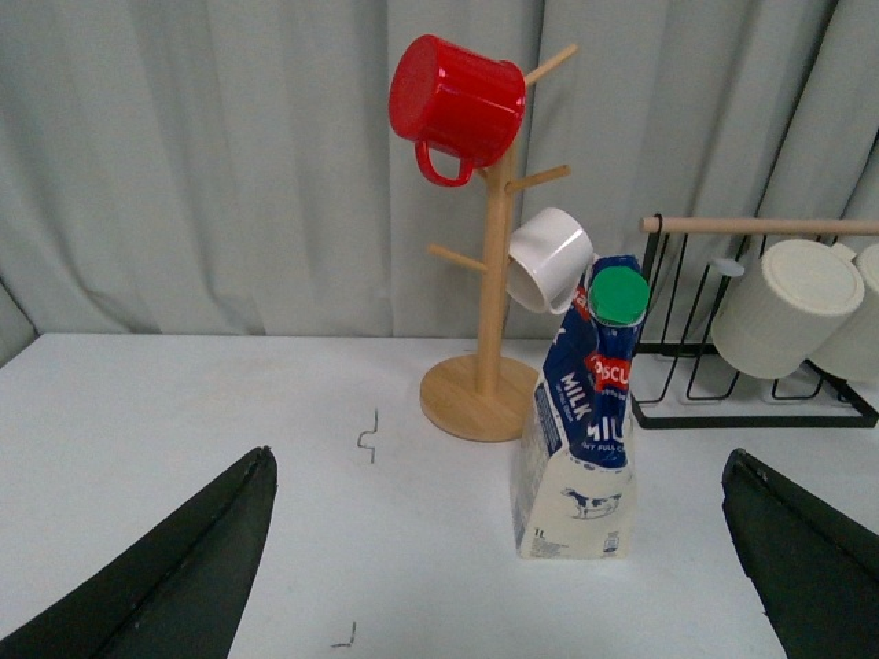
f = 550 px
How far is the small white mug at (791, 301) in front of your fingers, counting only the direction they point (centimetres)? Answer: Approximately 28.4 cm
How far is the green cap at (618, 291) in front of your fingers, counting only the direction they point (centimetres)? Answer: Approximately 18.5 cm
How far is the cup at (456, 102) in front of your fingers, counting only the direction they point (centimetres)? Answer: Approximately 29.4 cm
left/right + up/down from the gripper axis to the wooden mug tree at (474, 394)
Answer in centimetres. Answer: 2.4 cm to the right / 23.5 cm down
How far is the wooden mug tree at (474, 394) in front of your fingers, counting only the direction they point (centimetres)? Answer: Approximately 34.4 cm
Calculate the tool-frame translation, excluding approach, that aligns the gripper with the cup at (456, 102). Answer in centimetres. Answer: 0.2 cm to the right / 2.6 cm up
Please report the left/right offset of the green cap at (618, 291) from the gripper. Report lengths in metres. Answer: 0.086 m to the right
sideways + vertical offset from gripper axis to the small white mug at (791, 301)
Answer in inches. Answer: 9.9 in to the right / 4.3 in down
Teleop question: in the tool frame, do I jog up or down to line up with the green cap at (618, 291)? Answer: Down
